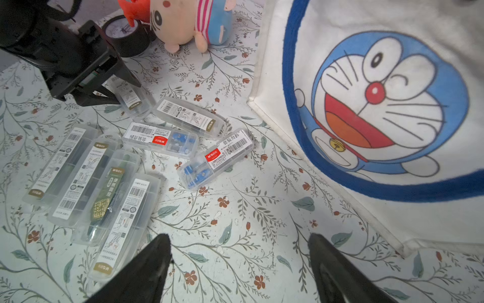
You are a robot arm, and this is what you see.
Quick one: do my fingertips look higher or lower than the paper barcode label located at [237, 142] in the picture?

lower

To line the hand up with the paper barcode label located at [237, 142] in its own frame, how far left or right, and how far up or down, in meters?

left by 0.006 m and down by 0.030 m

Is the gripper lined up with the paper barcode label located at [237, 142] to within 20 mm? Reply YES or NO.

NO

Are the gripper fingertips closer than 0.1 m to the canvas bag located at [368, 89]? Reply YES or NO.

NO

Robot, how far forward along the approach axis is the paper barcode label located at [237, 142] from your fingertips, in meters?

approx. 0.195 m

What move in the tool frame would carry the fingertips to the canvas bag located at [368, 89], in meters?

right by 0.109 m, up by 0.065 m and forward by 0.089 m

